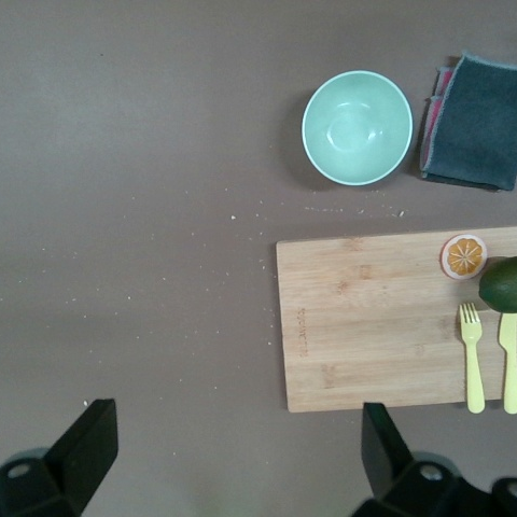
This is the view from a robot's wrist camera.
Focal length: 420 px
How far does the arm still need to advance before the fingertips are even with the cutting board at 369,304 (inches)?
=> 14.5 in.
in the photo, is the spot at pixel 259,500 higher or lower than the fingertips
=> Lower.
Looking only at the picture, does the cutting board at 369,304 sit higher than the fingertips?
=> Yes.
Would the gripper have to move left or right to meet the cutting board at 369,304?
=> Right.
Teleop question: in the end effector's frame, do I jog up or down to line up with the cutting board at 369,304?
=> Down.
